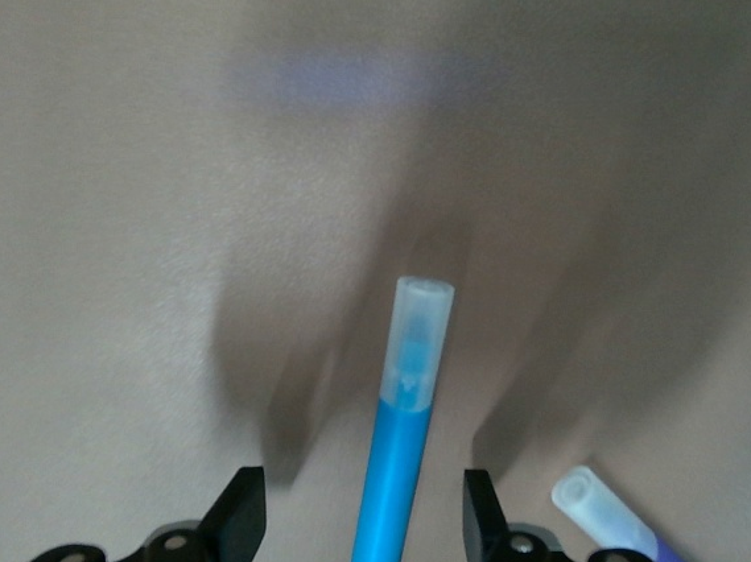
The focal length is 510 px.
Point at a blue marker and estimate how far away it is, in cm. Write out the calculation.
Position in the image: (423, 300)
Opposite edges: (371, 448), (421, 457)
Apparent span = sqrt((421 - 371)^2 + (457 - 448)^2) = 51 px
Actual span: about 1.5 cm
Distance from the camera = focal length * actual span / apparent span = 510 * 1.5 / 51 = 15.0 cm
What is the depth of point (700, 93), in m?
0.131
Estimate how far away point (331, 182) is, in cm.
13.8
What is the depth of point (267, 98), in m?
0.131
